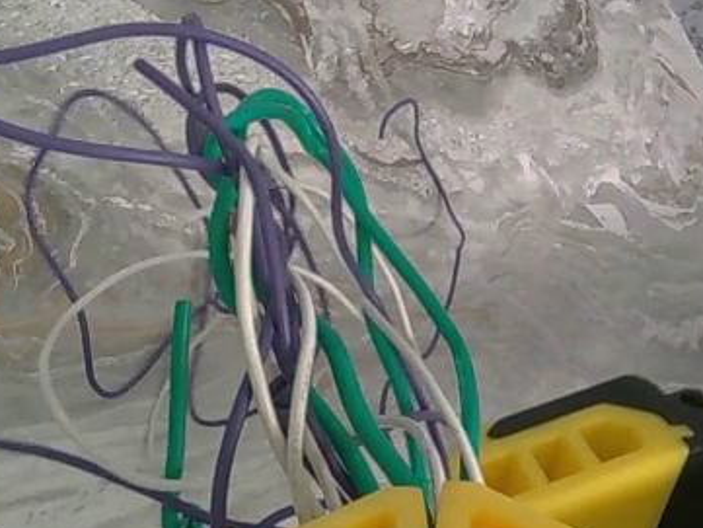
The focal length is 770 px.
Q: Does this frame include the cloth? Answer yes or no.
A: no
